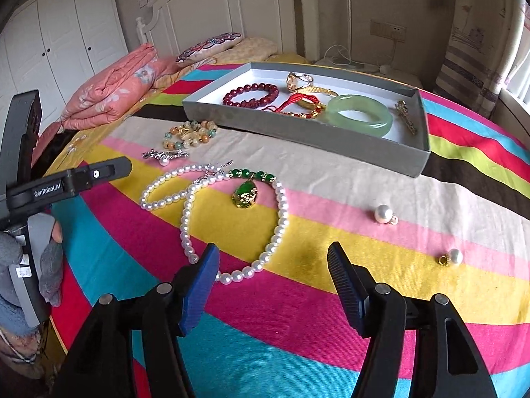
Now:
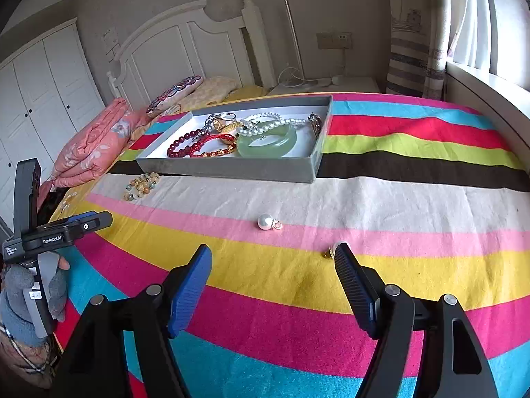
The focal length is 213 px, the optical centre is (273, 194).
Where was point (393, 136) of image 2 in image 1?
[471, 149]
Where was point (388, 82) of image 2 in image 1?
[436, 86]
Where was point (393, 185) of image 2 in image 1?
[478, 199]
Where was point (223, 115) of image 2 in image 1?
[298, 75]
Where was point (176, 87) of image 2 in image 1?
[213, 40]
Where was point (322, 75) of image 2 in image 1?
[368, 60]
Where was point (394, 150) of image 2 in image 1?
[475, 164]
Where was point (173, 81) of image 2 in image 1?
[210, 34]
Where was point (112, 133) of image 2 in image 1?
[135, 78]
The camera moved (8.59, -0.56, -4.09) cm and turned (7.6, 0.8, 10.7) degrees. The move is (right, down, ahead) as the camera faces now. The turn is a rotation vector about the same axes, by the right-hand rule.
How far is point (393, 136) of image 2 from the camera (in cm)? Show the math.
In image 1: (471, 149)
Lens distortion: too large to triangulate
Depth by eye ~ 22.7 cm
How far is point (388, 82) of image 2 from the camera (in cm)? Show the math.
In image 1: (436, 86)
Lens distortion: too large to triangulate
Depth by eye ~ 64.1 cm
